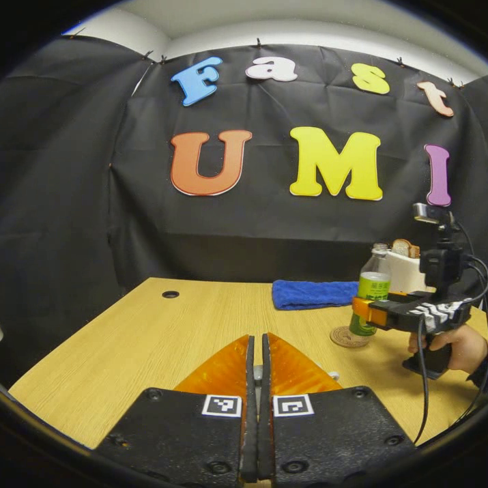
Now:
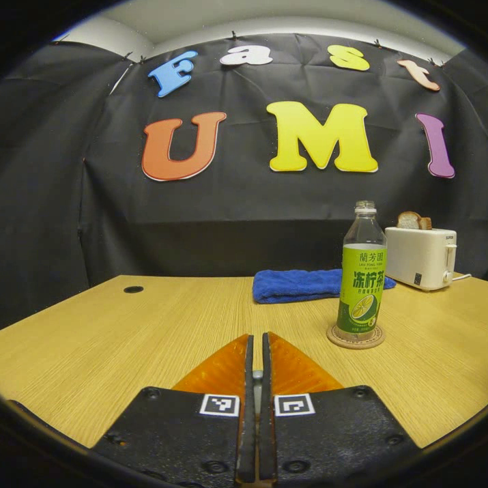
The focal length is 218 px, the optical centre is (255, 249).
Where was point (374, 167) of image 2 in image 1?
[379, 196]
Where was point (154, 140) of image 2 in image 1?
[182, 154]
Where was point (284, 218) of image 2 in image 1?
[299, 237]
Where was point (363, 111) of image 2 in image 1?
[377, 141]
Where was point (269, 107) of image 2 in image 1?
[292, 132]
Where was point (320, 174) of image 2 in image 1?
[332, 200]
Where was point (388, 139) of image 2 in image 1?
[395, 168]
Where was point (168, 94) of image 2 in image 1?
[194, 104]
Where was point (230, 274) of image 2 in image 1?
[249, 281]
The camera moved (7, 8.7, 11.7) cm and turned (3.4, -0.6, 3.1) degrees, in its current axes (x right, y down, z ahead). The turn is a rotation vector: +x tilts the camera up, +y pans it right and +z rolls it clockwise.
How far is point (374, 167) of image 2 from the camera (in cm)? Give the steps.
Match in image 1: (379, 196)
Lens distortion: too large to triangulate
Depth ≈ 55.8 cm
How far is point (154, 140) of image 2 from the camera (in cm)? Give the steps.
Match in image 1: (182, 154)
Lens distortion: too large to triangulate
Depth ≈ 63.3 cm
